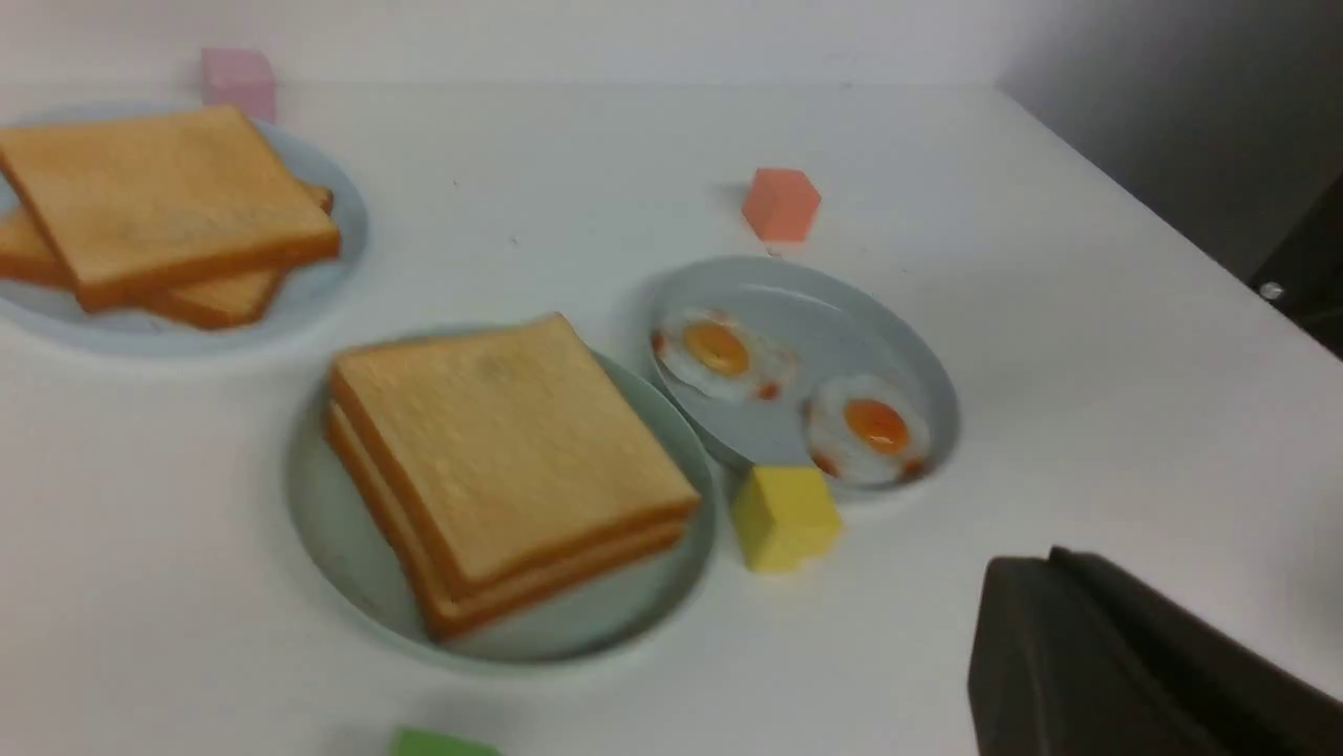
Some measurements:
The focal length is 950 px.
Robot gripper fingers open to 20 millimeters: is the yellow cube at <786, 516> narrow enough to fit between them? No
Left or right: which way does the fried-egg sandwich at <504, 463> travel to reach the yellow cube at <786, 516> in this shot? Right
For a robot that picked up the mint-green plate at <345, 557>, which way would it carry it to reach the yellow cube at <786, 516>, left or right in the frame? Right
